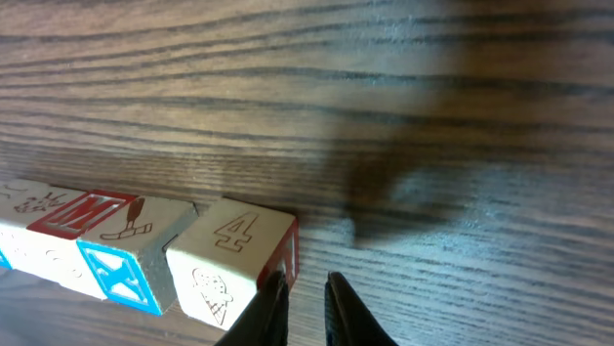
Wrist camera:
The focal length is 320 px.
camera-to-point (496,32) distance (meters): 0.064
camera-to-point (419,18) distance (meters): 0.068
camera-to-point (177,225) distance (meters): 0.116
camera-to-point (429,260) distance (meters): 0.097
